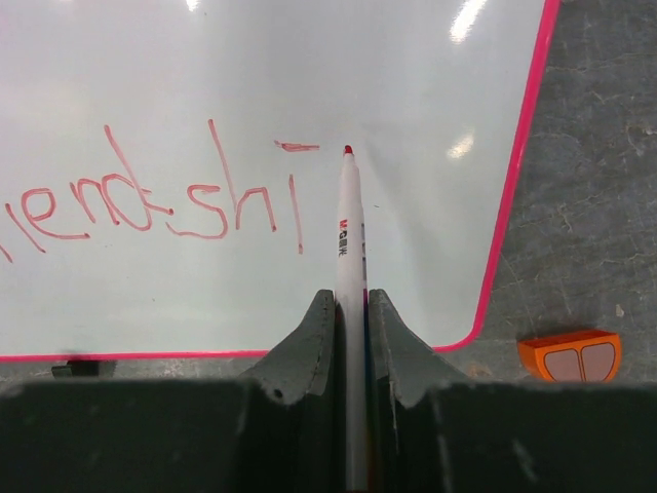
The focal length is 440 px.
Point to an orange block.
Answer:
(570,355)

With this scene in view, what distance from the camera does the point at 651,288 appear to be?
1.092ft

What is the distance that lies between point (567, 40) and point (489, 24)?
0.251 m

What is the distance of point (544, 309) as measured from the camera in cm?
33.4

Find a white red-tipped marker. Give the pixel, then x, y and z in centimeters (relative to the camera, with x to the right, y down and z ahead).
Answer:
(349, 236), at (0.7, -0.3, 15.0)

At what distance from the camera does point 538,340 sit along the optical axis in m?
0.326

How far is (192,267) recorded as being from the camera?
249 millimetres

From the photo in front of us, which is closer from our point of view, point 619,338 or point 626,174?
point 619,338

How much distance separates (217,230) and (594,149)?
0.301m

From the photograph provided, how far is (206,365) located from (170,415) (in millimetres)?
325

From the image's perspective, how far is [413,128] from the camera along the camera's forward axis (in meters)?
0.186

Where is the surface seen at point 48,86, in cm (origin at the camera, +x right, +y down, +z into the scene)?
(-11.2, -6.4, 18.5)

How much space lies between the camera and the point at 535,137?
1.128ft

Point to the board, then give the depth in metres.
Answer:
(234,83), 0.178 metres

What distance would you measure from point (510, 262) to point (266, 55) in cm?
25.1

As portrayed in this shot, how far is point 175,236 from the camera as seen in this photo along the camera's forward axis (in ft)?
0.771

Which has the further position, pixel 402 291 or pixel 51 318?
pixel 51 318

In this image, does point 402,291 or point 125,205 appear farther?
point 402,291

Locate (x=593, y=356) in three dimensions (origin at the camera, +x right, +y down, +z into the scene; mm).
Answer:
(189, 78, 300)

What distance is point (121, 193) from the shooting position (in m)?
0.219
